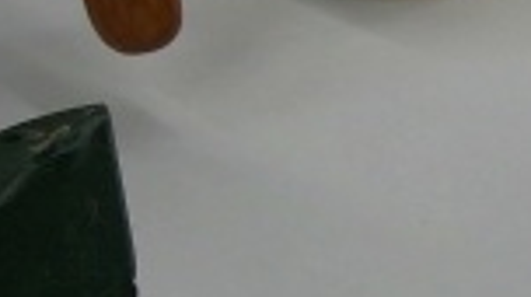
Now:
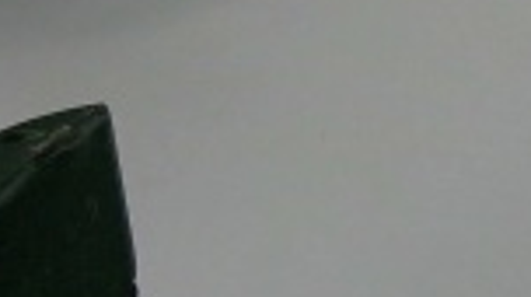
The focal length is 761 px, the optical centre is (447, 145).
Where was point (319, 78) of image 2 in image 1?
[407, 149]
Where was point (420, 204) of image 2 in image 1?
out of view
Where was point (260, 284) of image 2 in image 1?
out of view
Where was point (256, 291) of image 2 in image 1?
out of view
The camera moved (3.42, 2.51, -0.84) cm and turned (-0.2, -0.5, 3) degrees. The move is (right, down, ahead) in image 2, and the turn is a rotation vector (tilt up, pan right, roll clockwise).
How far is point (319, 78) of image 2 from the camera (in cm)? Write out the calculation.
Match in image 1: (407, 149)
Lens distortion: small
Corrected for the turn = (407, 149) rotated by (0.2, 0.5, -3) degrees = (414, 148)
Parallax in x = 414 - 319 = 95 px
Pixels from centre = 414 - 447 = -33 px
Depth = (focal length * move right - pixels from centre * move ahead) / parallax = (761 * 3.42 - (-33) * (-0.84)) / 95 = (2602.62 - 27.72) / 95 = 2574.9 / 95 = 27.1 cm
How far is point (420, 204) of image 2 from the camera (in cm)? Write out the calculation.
Match in image 1: out of view, so can't triangulate
Estimated depth ~ 21.0 cm
